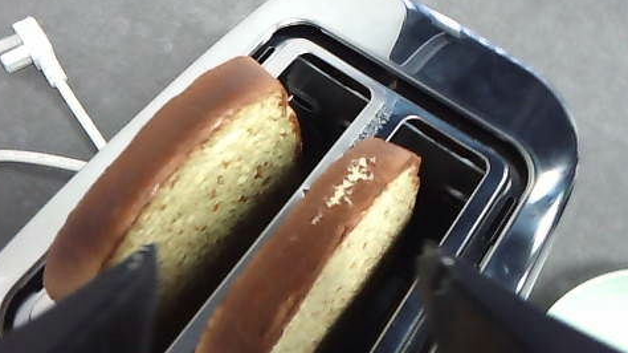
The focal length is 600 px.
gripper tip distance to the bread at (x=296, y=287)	2 cm
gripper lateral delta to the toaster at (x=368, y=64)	Right: 3 cm
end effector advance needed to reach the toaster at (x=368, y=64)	13 cm
